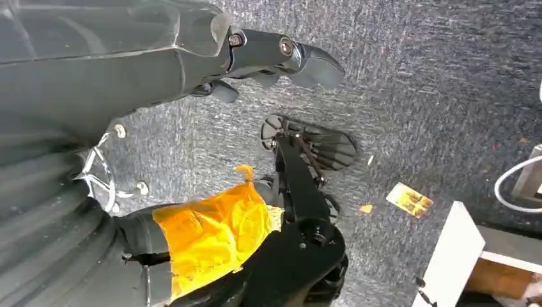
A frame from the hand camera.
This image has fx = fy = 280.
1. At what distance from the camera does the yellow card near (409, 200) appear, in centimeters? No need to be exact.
63
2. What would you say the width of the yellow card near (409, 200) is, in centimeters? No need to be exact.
6
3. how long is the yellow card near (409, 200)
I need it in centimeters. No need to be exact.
9
